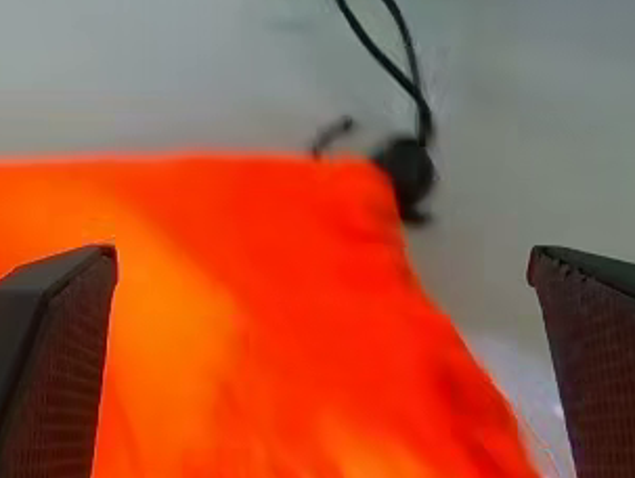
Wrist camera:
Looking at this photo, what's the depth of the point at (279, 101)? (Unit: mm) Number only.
218
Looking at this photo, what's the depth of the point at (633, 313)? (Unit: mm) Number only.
83
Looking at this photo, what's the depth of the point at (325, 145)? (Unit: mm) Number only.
209
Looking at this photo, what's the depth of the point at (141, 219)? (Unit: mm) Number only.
147
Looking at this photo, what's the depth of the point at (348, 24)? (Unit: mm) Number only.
239
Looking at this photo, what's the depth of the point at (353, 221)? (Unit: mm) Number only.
156
